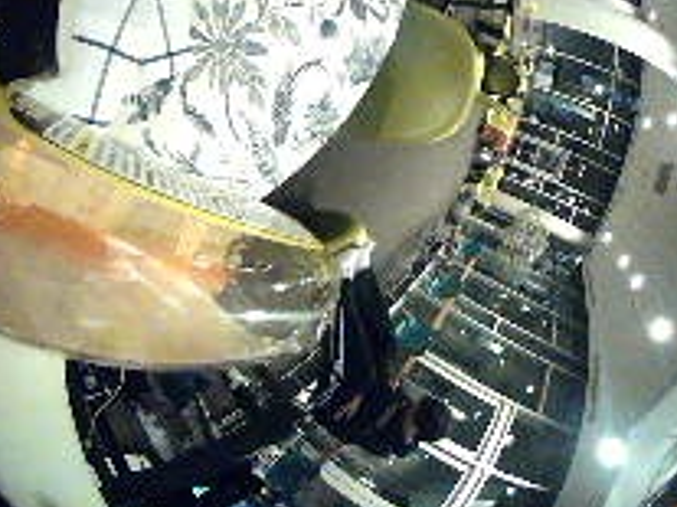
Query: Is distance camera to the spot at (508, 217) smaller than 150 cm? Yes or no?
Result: no
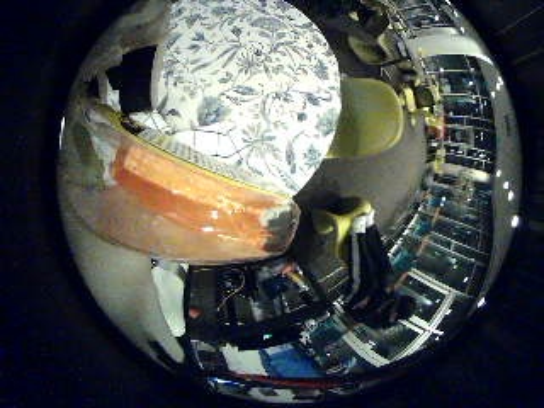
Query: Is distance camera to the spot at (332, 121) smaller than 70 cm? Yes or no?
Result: yes
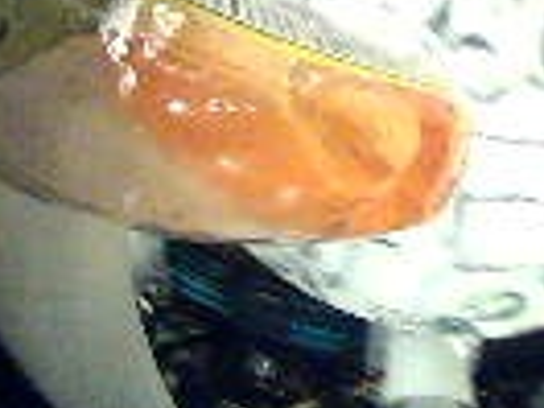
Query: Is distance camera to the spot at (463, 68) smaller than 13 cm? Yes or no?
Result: no
